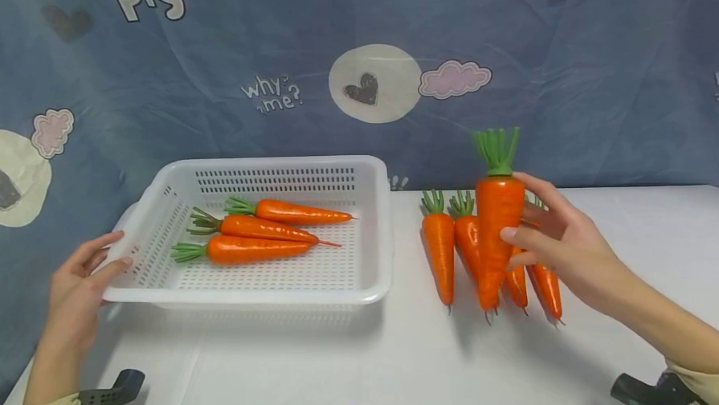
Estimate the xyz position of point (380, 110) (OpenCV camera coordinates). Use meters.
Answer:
(0.030, -0.146, 0.559)

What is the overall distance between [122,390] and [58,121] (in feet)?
1.324

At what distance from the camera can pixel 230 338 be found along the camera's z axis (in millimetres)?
481

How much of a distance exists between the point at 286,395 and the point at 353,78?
0.439 metres

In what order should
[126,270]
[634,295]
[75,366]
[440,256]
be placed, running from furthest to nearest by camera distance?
[440,256], [126,270], [75,366], [634,295]

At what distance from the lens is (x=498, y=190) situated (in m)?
0.380

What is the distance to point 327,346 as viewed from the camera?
47.6cm

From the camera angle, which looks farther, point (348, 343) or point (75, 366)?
point (348, 343)

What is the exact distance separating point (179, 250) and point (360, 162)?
305mm

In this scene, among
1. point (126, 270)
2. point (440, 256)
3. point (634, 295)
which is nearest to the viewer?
point (634, 295)

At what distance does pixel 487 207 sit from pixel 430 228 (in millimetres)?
179

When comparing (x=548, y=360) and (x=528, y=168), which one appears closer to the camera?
(x=548, y=360)

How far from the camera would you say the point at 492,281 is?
394 millimetres

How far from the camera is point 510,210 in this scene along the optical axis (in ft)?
1.252

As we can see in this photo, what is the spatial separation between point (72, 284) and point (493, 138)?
0.468 meters

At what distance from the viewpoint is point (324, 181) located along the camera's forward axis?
1.995 ft

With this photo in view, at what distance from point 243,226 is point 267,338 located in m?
0.182

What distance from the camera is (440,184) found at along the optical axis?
2.253 ft

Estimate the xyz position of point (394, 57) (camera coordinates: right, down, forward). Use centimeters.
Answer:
(4.4, -20.5, 49.7)

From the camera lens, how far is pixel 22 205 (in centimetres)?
45.0

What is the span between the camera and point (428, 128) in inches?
23.16

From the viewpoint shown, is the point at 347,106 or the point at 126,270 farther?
the point at 347,106

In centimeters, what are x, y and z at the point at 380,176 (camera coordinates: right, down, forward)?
(2.9, -4.1, 55.3)
